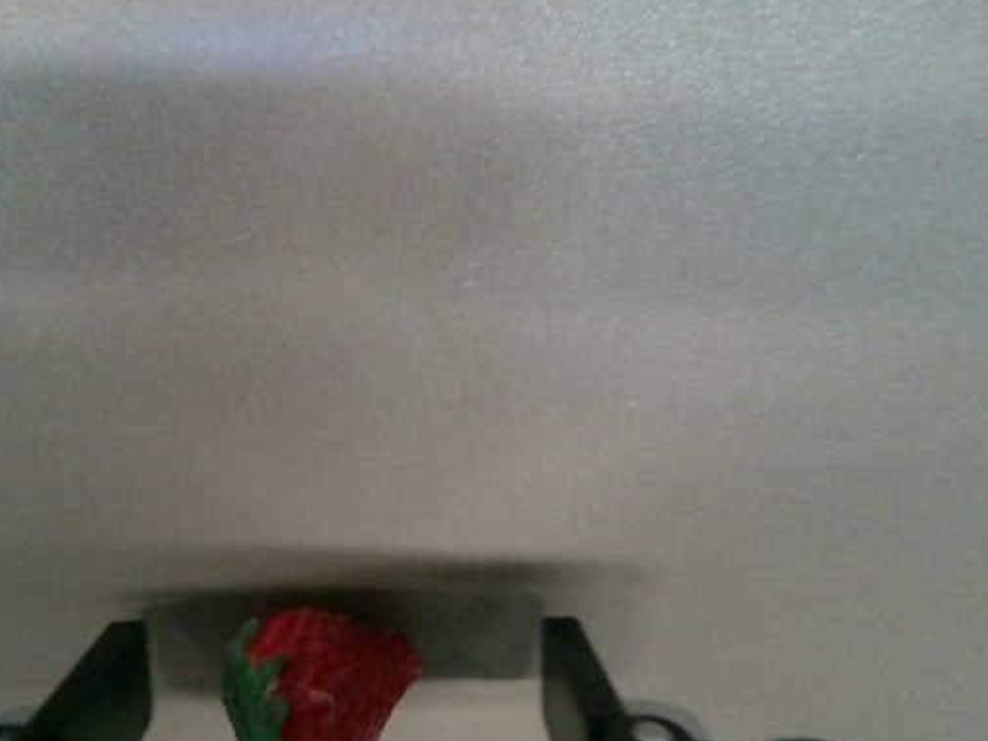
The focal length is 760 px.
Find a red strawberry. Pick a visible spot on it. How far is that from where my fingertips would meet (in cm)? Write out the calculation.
Where the fingertips would meet: pixel (346, 640), depth ≈ 16.4 cm
Red strawberry: pixel (316, 679), depth ≈ 13.1 cm
Forward = object depth - fingertip depth = 13.1 - 16.4 = -3.3 cm
Right of the fingertips ≈ -0.3 cm
Down from the fingertips ≈ -0.5 cm
Straight-line distance = √(forward² + right² + down²) = √((-3.3)² + (-0.3)² + (-0.5)²) = 3.4 cm
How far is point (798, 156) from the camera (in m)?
0.12
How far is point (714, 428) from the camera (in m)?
0.14
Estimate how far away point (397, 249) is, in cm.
12.7
